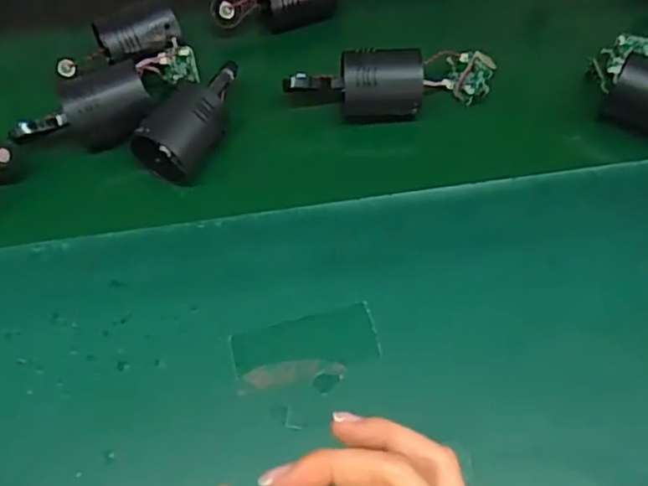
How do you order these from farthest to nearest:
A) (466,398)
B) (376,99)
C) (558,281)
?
(376,99), (558,281), (466,398)

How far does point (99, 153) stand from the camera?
0.571 meters

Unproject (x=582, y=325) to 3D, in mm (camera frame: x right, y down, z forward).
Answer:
(188, 60, 476)

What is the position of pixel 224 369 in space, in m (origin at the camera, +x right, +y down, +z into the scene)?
(-0.068, 0.087, 0.449)

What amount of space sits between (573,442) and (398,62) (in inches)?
12.74

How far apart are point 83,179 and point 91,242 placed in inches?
3.49

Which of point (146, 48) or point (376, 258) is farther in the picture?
point (146, 48)

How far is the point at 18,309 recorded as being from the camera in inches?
18.91

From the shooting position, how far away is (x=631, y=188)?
536mm

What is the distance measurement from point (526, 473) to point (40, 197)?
439mm

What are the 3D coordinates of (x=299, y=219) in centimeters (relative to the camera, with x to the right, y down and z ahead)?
(-1.9, -1.9, 51.1)

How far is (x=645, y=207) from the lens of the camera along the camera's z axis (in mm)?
530

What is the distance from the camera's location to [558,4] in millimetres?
1016

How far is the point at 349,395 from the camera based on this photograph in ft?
1.444

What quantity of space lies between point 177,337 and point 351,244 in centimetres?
14.5

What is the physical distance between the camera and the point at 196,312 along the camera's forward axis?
473 millimetres

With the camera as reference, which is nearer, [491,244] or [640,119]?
[491,244]

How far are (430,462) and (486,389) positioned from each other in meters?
0.211

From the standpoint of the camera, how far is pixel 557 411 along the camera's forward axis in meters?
0.442

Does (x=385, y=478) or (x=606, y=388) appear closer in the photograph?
(x=385, y=478)

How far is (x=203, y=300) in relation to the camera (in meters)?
0.478

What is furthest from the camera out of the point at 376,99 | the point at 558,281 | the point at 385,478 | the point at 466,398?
the point at 376,99

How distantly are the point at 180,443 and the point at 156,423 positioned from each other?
0.071 ft
